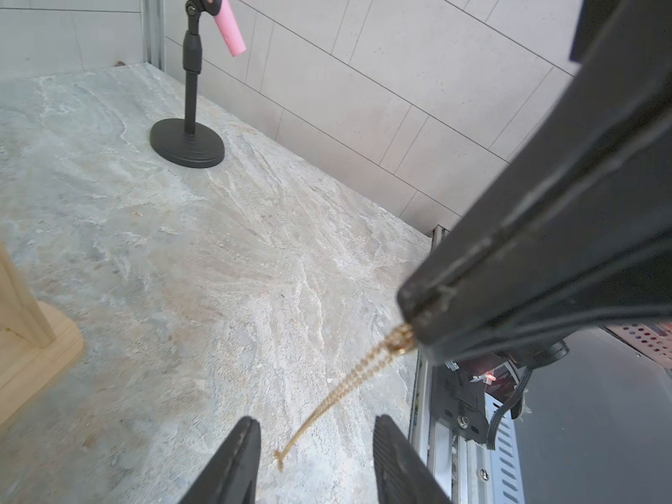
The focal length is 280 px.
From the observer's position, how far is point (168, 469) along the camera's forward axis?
20.3 cm

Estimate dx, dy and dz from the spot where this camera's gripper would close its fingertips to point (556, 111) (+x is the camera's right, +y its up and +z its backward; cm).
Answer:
(4.0, 7.5, 4.6)

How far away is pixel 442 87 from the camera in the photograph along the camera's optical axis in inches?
19.94

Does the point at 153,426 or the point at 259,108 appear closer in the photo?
the point at 153,426

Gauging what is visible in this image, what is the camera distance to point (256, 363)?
0.28m

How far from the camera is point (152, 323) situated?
0.26 metres

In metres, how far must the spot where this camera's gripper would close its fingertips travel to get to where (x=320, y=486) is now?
0.20

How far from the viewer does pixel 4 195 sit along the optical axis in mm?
272

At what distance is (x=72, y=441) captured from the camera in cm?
18.9

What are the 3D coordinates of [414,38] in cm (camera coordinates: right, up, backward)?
(12.4, 32.3, -48.1)

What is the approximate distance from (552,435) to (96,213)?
0.62m

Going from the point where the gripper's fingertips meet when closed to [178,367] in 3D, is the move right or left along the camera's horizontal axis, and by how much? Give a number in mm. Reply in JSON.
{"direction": "left", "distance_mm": 141}

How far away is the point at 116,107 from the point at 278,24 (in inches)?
12.14

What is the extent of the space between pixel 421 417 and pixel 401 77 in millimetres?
501

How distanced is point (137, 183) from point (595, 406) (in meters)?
0.73

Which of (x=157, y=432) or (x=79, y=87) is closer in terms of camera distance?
(x=157, y=432)

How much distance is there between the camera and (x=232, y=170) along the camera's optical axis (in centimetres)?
46.8

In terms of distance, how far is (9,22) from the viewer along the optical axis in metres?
0.39

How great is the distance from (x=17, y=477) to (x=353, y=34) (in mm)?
636

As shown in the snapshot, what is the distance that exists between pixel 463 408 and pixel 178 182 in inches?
18.29

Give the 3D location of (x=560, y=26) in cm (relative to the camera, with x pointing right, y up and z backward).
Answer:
(31.1, 29.4, -43.2)

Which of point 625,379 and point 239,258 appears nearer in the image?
point 239,258

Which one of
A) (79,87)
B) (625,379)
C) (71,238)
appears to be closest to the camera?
(71,238)

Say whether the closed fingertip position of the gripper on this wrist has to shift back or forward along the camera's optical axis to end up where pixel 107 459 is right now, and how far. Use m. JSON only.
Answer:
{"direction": "forward", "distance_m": 0.098}

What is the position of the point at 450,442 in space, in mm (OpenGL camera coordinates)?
(127, -200, -317)

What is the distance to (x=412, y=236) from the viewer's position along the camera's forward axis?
0.57m

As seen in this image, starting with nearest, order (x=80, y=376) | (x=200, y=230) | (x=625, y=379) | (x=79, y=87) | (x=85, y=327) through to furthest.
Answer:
(x=80, y=376)
(x=85, y=327)
(x=200, y=230)
(x=79, y=87)
(x=625, y=379)
